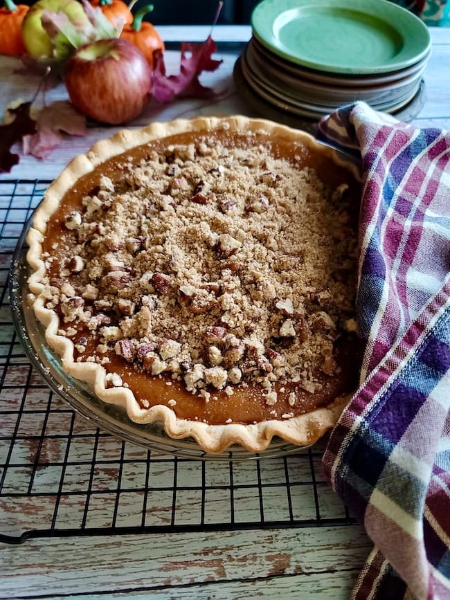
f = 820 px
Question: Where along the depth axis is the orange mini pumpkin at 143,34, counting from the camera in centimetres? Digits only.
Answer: 79.0

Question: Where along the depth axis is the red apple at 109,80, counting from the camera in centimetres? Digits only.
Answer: 71.7

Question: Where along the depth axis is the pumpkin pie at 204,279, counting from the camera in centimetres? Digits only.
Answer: 56.5

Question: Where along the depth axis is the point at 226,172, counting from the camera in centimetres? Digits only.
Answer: 61.3

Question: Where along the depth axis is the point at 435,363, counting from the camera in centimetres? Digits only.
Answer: 51.4

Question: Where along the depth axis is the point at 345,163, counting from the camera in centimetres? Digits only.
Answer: 63.0

